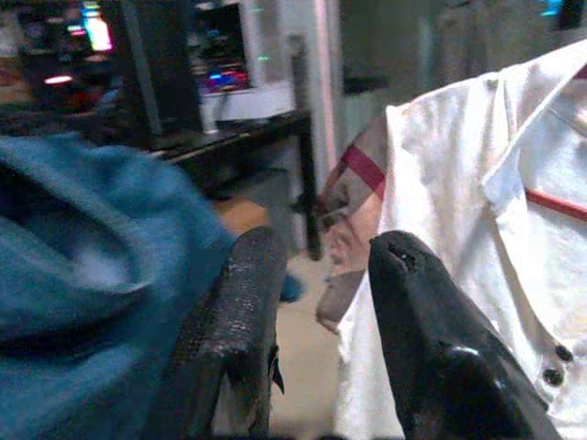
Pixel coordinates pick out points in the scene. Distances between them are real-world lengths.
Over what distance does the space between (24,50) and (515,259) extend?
1.19 m

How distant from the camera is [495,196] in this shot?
0.876 feet

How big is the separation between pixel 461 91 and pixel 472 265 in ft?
0.46

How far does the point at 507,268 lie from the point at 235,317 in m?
0.29

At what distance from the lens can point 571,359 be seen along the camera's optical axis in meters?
0.26

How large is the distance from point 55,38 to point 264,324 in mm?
1186

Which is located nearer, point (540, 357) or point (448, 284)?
point (448, 284)

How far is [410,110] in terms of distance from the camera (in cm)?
32.8

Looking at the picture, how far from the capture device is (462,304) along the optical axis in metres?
0.07

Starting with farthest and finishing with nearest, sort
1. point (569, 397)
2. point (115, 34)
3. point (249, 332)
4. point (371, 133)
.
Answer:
point (115, 34), point (371, 133), point (569, 397), point (249, 332)

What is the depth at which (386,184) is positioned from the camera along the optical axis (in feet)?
1.11

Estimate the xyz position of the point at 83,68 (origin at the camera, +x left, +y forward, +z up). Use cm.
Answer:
(53.6, 93.8, 37.6)

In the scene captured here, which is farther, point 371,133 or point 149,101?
point 149,101

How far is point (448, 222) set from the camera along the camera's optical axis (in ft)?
1.00

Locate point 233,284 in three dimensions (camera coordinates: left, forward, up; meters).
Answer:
(0.012, 0.069, -0.012)

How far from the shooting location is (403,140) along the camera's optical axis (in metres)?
0.33

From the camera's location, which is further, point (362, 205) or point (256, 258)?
point (362, 205)

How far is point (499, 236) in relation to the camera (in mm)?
272

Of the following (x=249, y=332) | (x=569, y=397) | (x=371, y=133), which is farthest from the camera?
(x=371, y=133)

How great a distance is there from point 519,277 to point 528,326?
0.142 ft

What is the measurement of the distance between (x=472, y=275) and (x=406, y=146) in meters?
0.12

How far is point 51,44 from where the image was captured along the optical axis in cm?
96.4

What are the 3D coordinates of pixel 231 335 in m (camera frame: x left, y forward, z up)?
(0.010, 0.059, -0.019)
